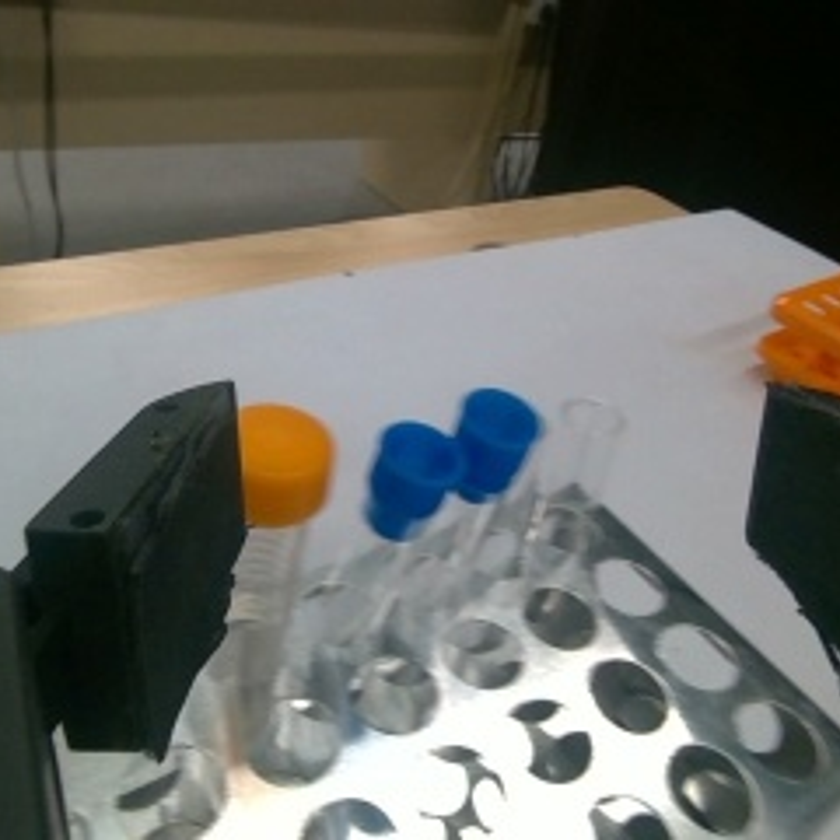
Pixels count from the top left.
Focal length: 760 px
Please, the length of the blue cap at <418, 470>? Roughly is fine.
2 cm
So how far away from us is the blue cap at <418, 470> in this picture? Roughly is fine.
14 cm
